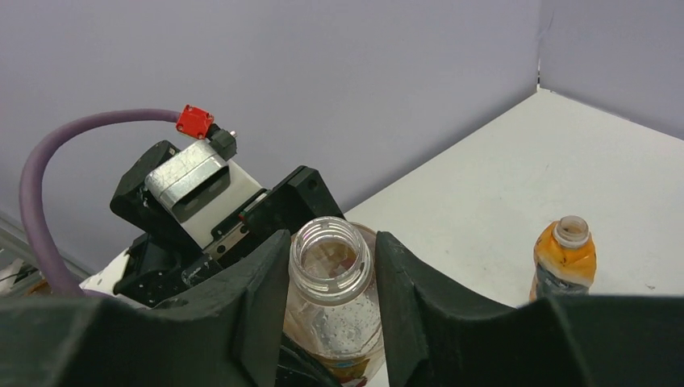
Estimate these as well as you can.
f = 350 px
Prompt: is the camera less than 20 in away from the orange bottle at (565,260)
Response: yep

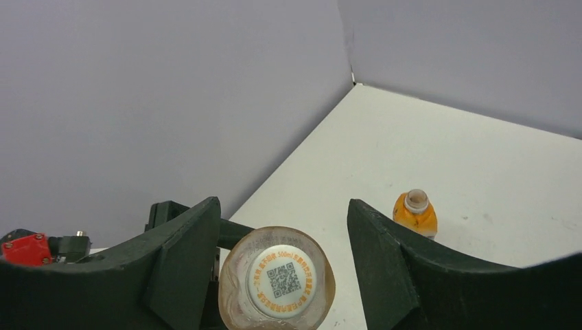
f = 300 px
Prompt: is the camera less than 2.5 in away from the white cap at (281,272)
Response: nope

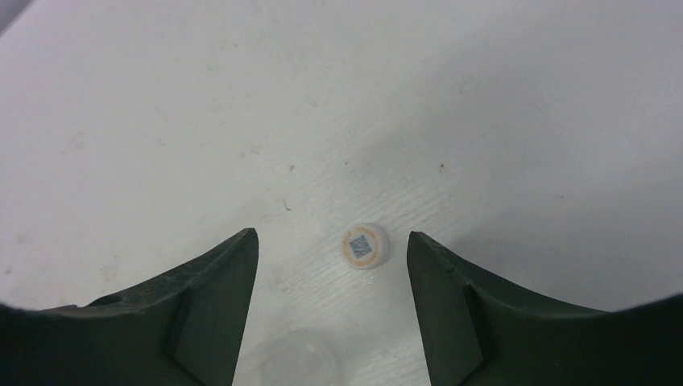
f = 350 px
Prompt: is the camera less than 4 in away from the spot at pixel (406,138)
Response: nope

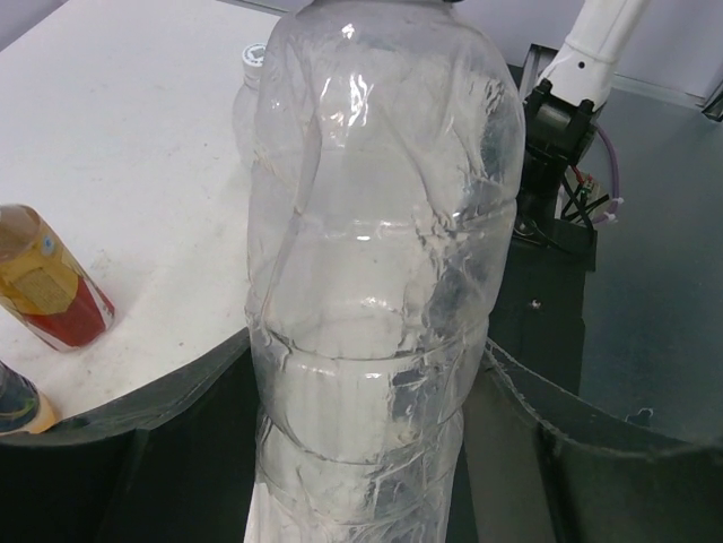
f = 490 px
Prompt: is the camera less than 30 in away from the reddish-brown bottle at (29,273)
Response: yep

